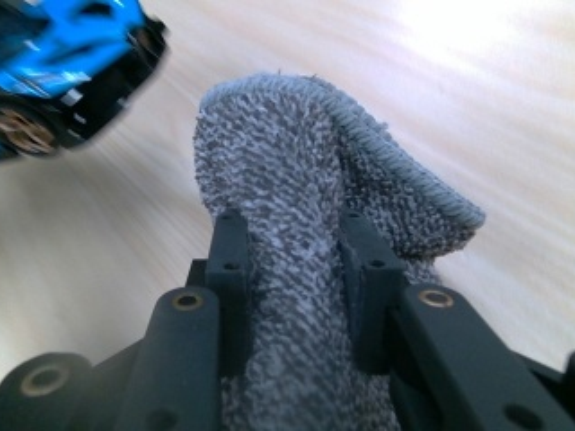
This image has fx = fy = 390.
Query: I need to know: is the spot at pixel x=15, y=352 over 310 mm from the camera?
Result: No
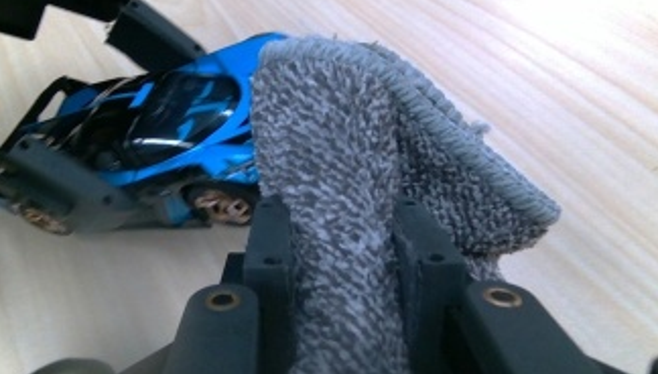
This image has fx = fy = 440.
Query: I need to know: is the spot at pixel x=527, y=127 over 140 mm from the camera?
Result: Yes
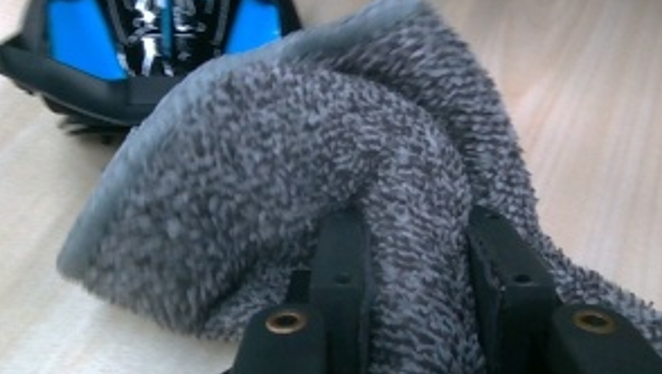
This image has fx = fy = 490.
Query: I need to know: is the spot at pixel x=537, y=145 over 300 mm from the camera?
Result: No
